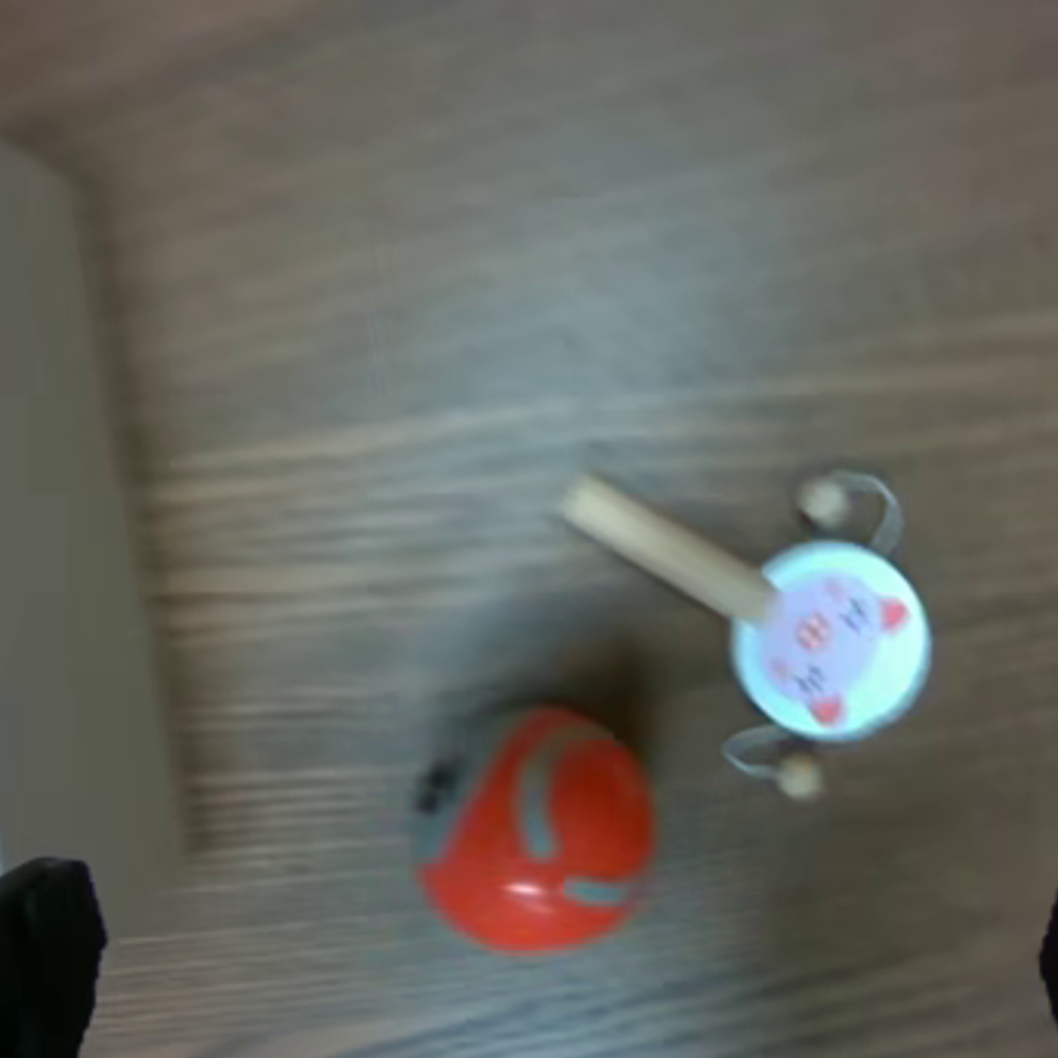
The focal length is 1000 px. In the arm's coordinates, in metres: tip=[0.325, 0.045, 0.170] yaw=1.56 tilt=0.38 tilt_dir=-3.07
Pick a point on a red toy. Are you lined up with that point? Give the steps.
Red toy: pixel (541, 812)
Where the gripper would land: (579, 647)
Error right in the image ≈ -0.008 m
Error up in the image ≈ -0.028 m
Image right, in the arm's axes = (cos(yaw), sin(yaw)) = (cos(1.56), sin(1.56)) = (0.011, 1.000)
Image up, in the arm's axes = (-sin(yaw), cos(yaw)) = (-1.000, 0.011)
Move = error right · image right + error up · image up = -0.008 · (0.011, 1.000) + (-0.028) · (-1.000, 0.011) = (0.028, -0.008) m
New position = tip + move = (0.325, 0.045) + (0.028, -0.008) = (0.353, 0.037) m
Length of the move = √(0.028² + (-0.008)²) = 0.029 m
Lined up (within 0.02 m)? 0.029 ≥ 0.02, so no
